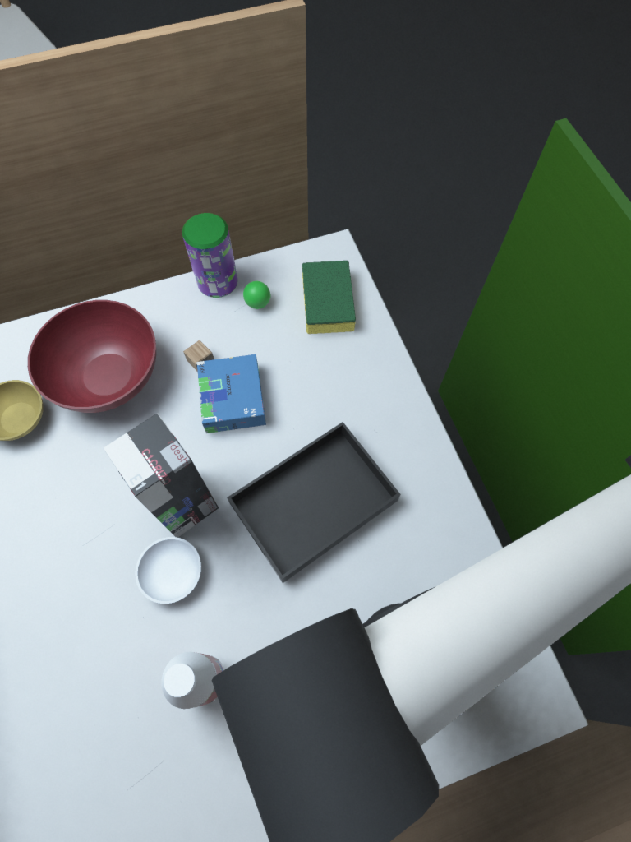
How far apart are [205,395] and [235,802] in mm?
493

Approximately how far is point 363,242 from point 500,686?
1.678 meters

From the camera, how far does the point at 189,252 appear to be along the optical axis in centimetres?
82.3

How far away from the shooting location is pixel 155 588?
719mm

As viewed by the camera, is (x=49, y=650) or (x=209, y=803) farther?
(x=49, y=650)

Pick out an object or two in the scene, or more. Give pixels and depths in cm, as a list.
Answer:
- bowl [168,570]: 73.1 cm

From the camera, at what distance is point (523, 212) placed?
1.085 metres

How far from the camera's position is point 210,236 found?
0.805 metres

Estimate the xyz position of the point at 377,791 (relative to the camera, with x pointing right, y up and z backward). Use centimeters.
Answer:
(2.8, -16.9, -26.0)

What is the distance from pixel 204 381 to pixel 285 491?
195 millimetres

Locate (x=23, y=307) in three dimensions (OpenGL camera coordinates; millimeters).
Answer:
(-626, 242, -1214)

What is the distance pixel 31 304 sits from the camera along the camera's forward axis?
1.214m

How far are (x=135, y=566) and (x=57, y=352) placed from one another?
0.344m

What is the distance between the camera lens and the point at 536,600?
0.361 m

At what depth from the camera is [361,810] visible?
25.5cm

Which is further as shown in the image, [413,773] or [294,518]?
[294,518]

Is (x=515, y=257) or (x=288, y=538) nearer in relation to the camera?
(x=288, y=538)

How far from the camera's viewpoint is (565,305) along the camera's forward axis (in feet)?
3.442
